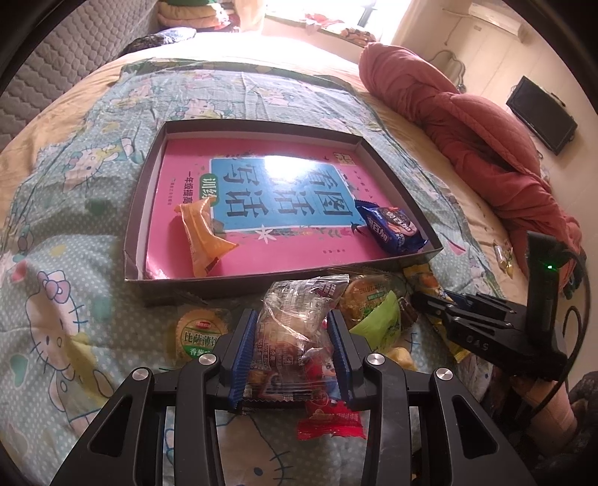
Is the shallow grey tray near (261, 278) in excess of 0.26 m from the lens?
nope
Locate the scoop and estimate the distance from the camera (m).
I don't see any scoop in this image.
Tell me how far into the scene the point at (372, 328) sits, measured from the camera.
approx. 0.143 m
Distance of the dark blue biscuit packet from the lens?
approx. 0.216 m
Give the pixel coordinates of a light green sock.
I'd need a view that shows the light green sock, and this one doesn't.
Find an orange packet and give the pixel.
(201, 236)
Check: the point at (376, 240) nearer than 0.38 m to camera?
yep
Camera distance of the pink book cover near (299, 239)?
approx. 0.209 m
